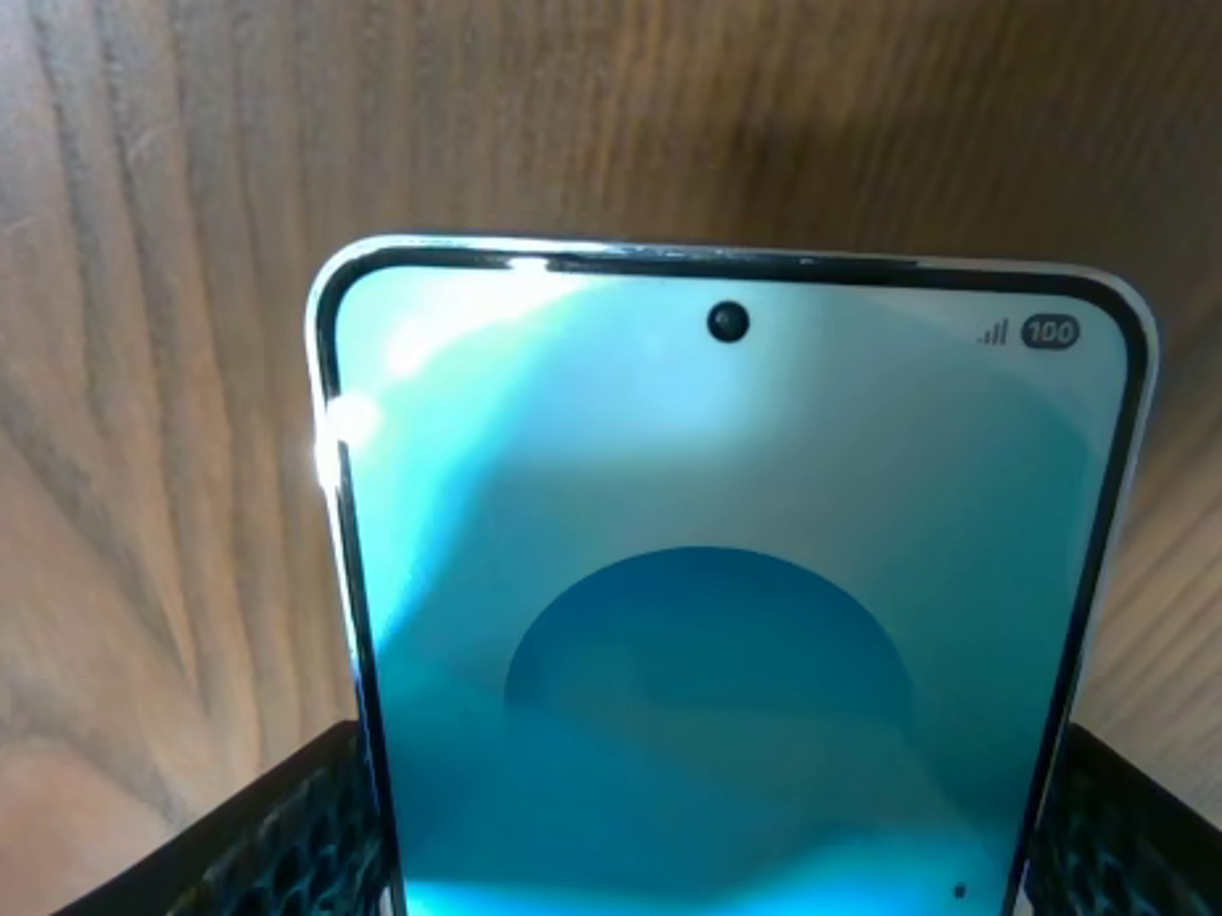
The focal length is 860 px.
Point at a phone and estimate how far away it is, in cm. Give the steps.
Position in the image: (724, 476)
Edge pixels: (344, 593), (1096, 593)
Span in pixels = 1096 − 344 = 752 px
Actual span ≈ 7.5 cm
Distance from the camera = focal length × actual span ÷ span in pixels = 860 × 7.5 ÷ 752 = 8.6 cm
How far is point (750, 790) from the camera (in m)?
0.093
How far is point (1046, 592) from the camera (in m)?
0.083
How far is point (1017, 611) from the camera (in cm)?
8.4
